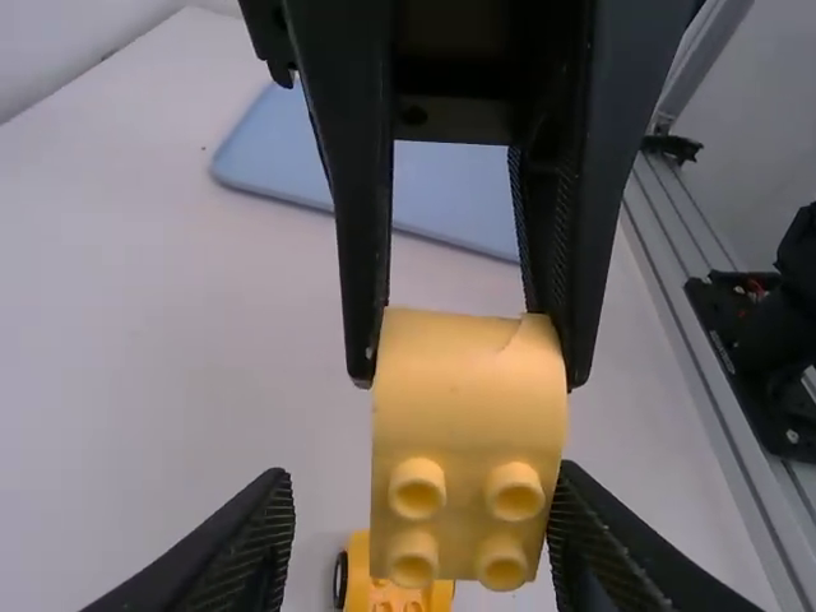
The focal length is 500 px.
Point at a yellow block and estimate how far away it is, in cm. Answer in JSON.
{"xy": [468, 407], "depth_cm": 8.1}
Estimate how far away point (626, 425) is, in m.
0.41
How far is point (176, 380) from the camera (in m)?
0.33
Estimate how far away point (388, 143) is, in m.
0.08
